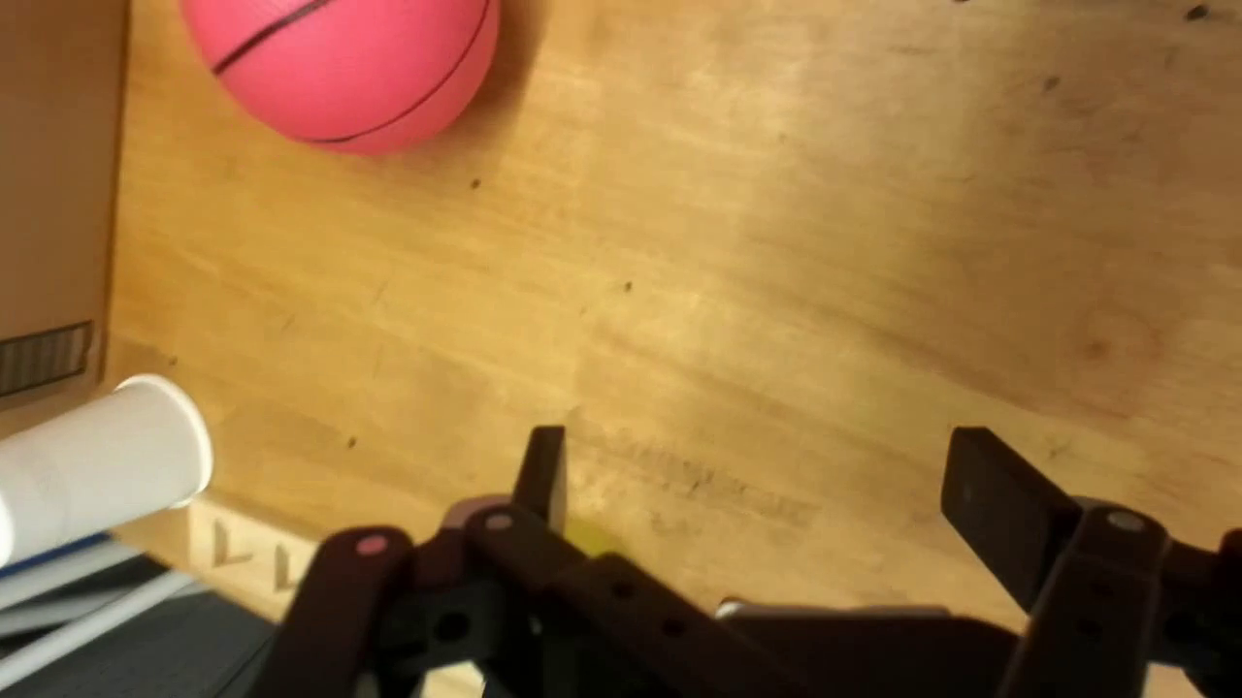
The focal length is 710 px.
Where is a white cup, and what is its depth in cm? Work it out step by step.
Position in the image: (110, 463)
Edge pixels: (73, 409), (113, 526)
Apparent span = √((113 − 73)² + (526 − 409)²) = 124 px
True span ≈ 7.2 cm
Distance from the camera = focal length × true span ÷ apparent span = 710 × 7.2 ÷ 124 = 41.2 cm
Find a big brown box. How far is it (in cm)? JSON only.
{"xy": [62, 35], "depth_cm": 36.6}
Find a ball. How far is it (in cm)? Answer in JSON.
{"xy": [355, 74], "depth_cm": 25.2}
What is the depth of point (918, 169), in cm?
29.2
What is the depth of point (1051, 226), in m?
0.28
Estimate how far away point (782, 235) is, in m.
0.31
